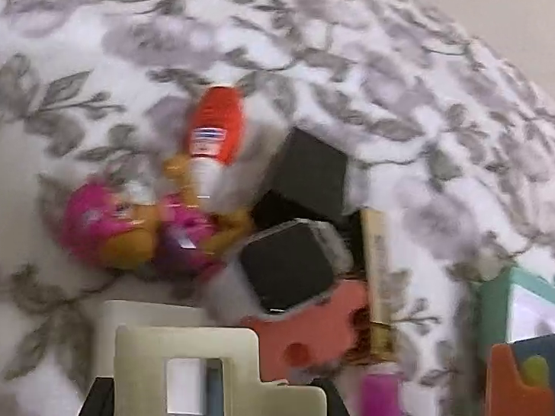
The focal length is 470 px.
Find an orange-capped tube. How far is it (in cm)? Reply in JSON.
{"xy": [217, 123], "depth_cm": 23.1}
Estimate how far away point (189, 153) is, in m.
0.23
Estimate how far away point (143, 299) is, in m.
0.21
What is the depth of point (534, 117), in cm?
37.2
